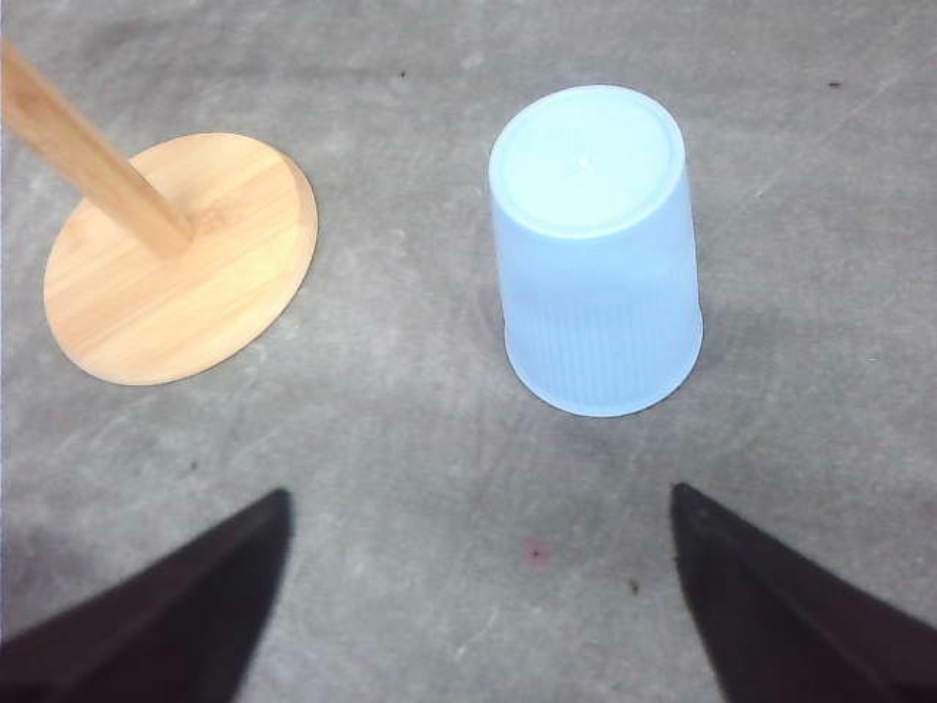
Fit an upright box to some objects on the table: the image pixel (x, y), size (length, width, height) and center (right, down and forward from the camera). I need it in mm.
- light blue plastic cup: [595, 245], [68, 66, 108], [43, -24, 234] mm

